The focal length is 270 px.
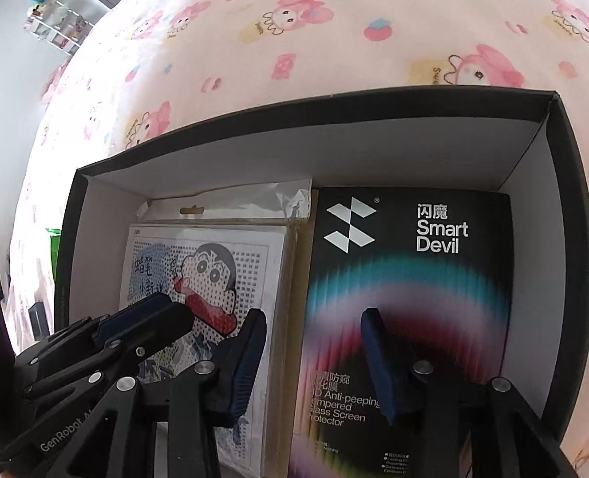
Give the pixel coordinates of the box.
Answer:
[570, 225]

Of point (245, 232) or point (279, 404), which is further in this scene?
point (245, 232)

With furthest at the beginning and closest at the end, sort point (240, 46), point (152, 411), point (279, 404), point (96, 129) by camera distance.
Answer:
point (96, 129) > point (240, 46) > point (279, 404) > point (152, 411)

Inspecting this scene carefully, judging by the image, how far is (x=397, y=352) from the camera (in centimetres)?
8.4

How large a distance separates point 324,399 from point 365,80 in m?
0.218

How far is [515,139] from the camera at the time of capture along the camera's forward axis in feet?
0.234

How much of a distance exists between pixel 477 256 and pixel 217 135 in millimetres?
130

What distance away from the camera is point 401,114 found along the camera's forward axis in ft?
0.257

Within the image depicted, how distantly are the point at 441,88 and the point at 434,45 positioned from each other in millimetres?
166

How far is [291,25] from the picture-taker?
0.219m

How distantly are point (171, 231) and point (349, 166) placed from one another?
142 mm

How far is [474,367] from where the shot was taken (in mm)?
97

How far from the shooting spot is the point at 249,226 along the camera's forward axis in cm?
17.1

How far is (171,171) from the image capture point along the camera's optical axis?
0.512 feet

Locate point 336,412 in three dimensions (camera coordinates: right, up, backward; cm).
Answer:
(2.0, -8.9, -11.9)

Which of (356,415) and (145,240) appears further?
(145,240)

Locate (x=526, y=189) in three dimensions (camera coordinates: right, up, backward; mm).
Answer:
(96, 22, -82)

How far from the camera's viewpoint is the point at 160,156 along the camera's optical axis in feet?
0.437
